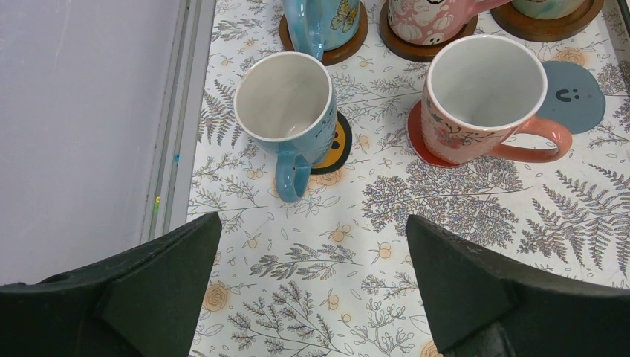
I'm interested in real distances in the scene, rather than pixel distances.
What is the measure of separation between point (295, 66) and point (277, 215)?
150mm

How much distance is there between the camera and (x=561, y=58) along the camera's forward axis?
336mm

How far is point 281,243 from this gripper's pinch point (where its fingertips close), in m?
0.186

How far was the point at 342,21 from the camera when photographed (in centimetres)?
33.8

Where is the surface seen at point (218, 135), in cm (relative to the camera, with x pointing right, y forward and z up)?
(-11.7, 37.9, 5.5)

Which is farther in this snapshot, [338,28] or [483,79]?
[338,28]

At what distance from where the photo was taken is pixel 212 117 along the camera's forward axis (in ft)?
1.273

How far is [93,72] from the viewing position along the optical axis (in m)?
0.348

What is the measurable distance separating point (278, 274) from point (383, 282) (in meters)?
0.103

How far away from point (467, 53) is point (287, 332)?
290mm

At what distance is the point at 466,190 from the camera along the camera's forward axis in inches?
12.28

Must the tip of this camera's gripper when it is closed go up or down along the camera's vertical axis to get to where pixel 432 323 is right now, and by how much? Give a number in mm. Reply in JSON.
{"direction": "down", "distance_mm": 34}

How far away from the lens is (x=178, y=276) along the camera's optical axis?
0.105 m

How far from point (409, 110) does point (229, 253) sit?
24.6cm

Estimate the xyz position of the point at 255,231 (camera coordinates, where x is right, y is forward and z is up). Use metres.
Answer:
(-0.064, 0.336, -0.052)

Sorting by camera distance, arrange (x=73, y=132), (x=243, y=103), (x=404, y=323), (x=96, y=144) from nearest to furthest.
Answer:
(x=243, y=103), (x=404, y=323), (x=73, y=132), (x=96, y=144)

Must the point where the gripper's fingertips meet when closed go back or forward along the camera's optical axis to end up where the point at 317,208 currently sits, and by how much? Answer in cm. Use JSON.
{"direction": "forward", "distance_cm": 18.2}

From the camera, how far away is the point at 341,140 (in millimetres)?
350

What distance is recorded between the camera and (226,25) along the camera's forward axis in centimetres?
42.8

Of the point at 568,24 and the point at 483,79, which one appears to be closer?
the point at 483,79

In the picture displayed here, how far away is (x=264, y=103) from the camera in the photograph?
0.977 feet

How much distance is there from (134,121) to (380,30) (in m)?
0.328

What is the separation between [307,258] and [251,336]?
0.299ft

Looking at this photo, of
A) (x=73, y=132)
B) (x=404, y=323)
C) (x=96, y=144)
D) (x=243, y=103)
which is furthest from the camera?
(x=96, y=144)

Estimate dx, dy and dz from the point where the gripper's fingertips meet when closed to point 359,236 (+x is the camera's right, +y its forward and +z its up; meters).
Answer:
(0.044, 0.167, -0.035)

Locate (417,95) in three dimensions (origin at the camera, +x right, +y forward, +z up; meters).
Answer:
(0.112, 0.351, 0.095)

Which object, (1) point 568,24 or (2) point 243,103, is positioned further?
(1) point 568,24
